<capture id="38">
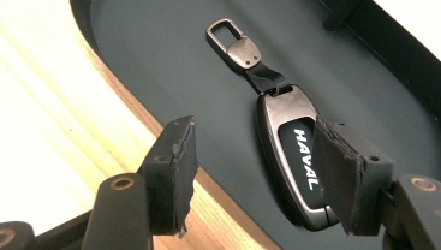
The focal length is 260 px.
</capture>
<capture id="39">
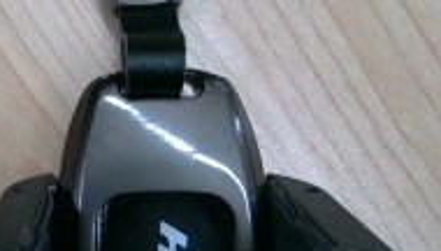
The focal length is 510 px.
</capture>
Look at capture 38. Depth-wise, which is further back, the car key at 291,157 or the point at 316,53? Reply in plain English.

Given the car key at 291,157 and the point at 316,53, the farther one from the lens is the point at 316,53.

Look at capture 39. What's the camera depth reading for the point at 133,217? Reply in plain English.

Along the camera's viewing axis, the point at 133,217 is 0.083 m out.

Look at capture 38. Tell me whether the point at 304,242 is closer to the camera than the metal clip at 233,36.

yes

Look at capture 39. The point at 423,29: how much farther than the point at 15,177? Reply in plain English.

Along the viewing axis, the point at 423,29 lies beyond the point at 15,177 by 0.026 m.

